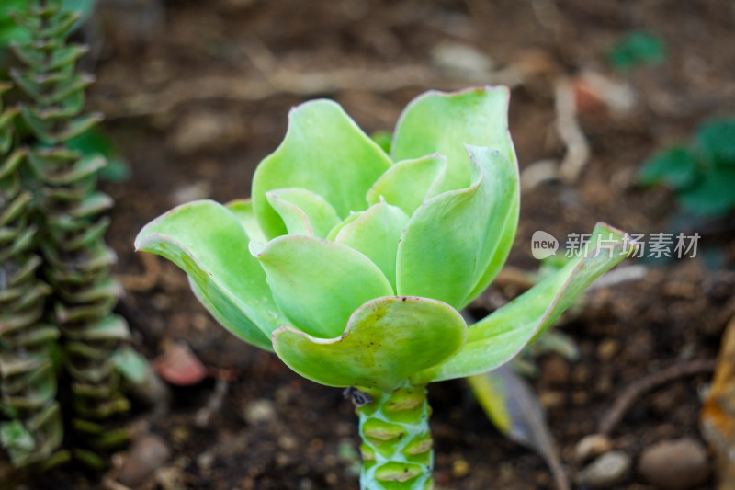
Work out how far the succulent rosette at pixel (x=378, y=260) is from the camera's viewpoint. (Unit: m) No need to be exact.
0.33 metres.

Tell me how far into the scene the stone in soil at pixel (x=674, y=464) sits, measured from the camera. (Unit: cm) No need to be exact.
43 centimetres.

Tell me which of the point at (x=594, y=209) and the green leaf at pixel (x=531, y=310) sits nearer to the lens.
The green leaf at pixel (x=531, y=310).

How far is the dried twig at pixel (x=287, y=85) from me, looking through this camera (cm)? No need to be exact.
67 centimetres.

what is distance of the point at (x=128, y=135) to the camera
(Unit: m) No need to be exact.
0.63 metres.

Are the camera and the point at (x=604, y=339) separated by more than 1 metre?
Nope.

